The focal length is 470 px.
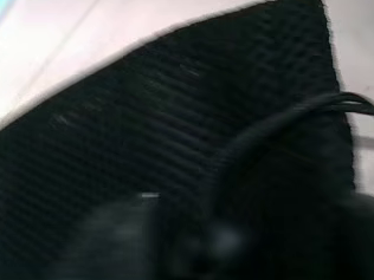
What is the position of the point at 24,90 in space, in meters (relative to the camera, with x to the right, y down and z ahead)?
(-0.076, -0.023, 0.223)

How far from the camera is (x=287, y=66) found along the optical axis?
0.12 metres

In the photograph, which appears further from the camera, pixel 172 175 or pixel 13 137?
pixel 13 137

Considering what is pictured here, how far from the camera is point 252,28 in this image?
123 millimetres

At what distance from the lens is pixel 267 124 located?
0.351 ft

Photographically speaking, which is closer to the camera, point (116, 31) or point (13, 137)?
point (13, 137)

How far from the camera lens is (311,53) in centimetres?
11.5

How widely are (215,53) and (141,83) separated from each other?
2.3cm

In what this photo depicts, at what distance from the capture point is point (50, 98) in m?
0.15

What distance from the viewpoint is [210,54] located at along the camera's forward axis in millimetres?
126

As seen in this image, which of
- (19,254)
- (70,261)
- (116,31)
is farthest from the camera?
(116,31)

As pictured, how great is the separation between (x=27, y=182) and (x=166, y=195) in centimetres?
5.3

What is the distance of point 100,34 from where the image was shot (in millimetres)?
220

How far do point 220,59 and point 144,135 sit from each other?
0.092ft

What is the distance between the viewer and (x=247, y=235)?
97 mm

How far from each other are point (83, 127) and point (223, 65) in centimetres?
4.6

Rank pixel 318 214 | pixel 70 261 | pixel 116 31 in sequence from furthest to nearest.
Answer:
pixel 116 31
pixel 318 214
pixel 70 261

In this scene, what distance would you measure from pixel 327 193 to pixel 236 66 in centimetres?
4.1

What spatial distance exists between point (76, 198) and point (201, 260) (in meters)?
0.05

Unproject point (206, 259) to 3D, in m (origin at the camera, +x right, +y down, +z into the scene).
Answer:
(0.004, 0.025, 0.098)

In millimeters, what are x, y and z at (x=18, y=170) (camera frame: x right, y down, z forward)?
(-53, 10, 148)

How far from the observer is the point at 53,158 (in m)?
0.14

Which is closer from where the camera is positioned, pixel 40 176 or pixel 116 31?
pixel 40 176
